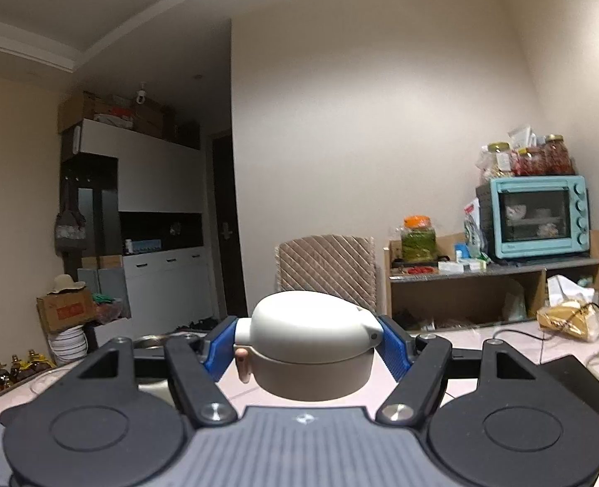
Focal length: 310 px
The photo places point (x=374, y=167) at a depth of 1.357 m.
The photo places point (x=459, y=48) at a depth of 1.177 m.
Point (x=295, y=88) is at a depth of 1.459 m.
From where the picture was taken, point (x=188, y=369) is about 0.073 m away.
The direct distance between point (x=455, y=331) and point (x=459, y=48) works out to 1.397 m.
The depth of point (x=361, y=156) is 1.374 m.
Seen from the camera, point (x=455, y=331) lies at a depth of 0.569 m.
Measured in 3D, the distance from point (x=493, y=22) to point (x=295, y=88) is 1.185 m.
